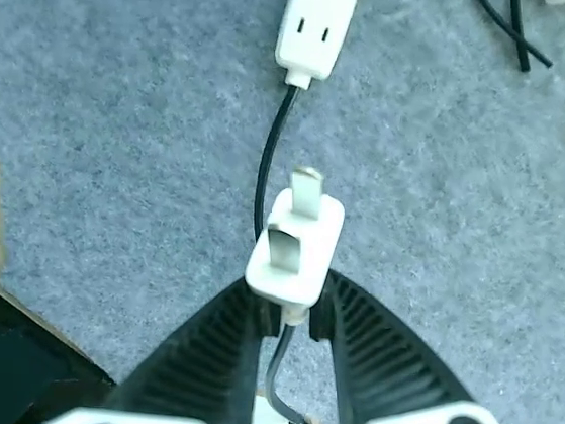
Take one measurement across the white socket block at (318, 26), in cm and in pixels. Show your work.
True size ≈ 2.9 cm
Opposite edges: (283, 14), (345, 35)
Size in the image = √((345 − 283)² + (35 − 14)²) = 65 px
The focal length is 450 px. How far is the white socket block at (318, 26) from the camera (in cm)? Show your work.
Depth = focal length × true size / size in the image = 450 × 2.9 / 65 = 20.1 cm
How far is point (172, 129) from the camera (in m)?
0.229
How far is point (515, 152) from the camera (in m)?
0.245
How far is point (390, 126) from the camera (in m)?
0.237
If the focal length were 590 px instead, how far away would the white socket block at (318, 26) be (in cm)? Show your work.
Depth = focal length × true size / size in the image = 590 × 2.9 / 65 = 26.3 cm
